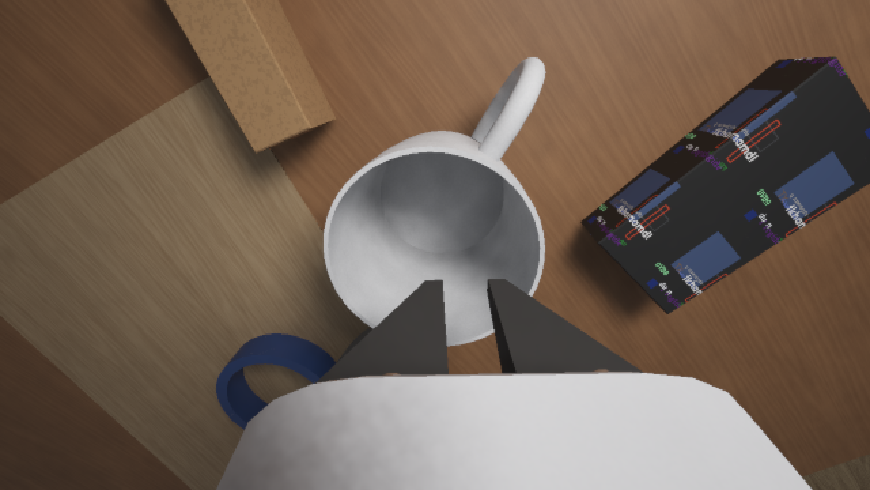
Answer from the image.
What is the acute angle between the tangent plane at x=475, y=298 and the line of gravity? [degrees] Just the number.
3
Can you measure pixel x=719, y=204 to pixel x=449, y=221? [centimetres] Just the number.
14
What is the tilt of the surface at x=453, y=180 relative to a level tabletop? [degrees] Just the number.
0
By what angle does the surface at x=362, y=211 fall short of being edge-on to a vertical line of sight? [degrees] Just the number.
4
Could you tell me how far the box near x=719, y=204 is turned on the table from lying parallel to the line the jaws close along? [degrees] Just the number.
46
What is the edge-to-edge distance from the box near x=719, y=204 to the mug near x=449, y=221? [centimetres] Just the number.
5
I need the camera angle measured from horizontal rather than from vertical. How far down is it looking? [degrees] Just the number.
65
